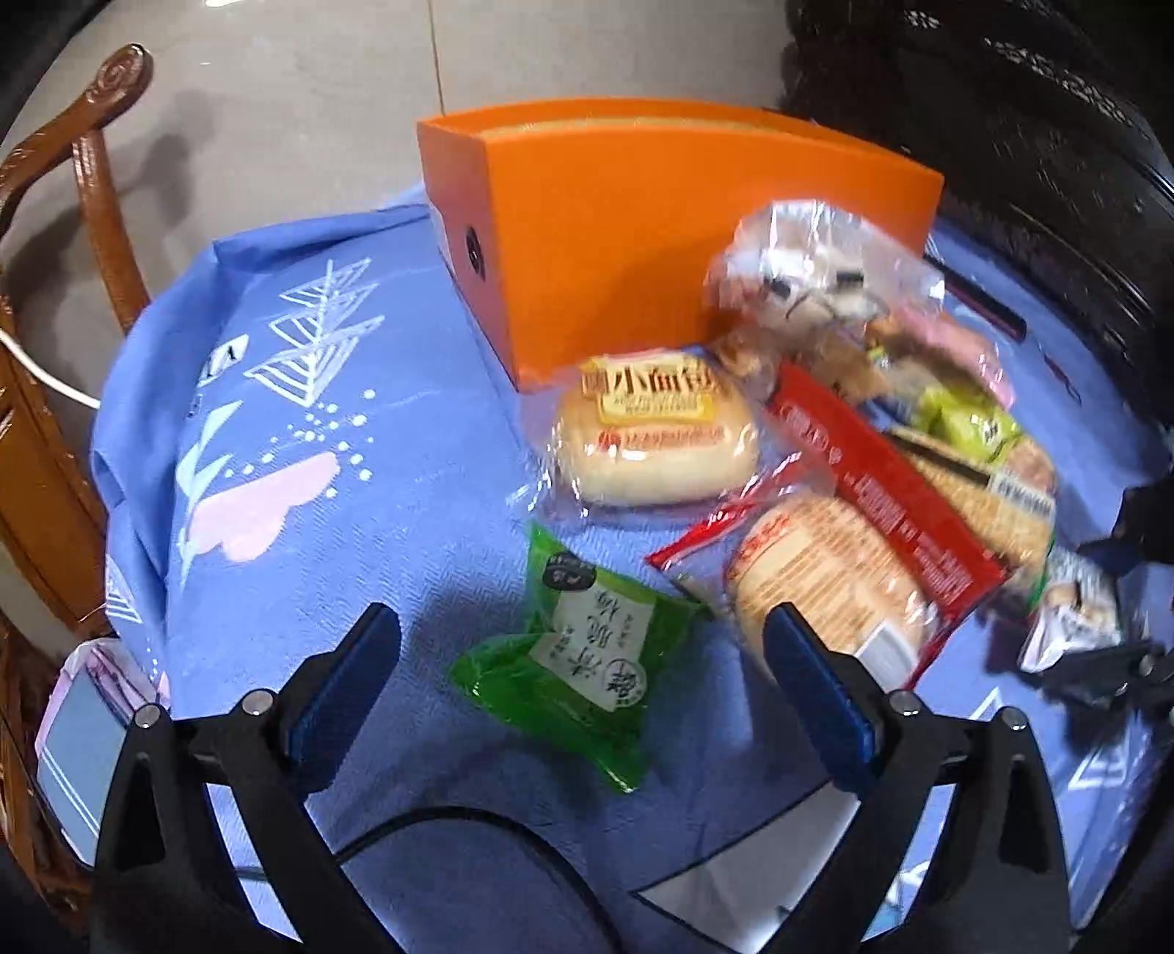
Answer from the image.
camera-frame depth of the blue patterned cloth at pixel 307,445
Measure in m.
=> Around 0.195 m.
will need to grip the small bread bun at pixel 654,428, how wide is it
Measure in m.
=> Something like 0.067 m.
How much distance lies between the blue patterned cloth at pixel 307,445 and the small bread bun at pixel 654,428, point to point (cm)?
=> About 16.8 cm apart.
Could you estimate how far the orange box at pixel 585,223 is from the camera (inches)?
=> It's 5.9 in away.
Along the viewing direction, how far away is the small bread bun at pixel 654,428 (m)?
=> Close to 0.139 m.
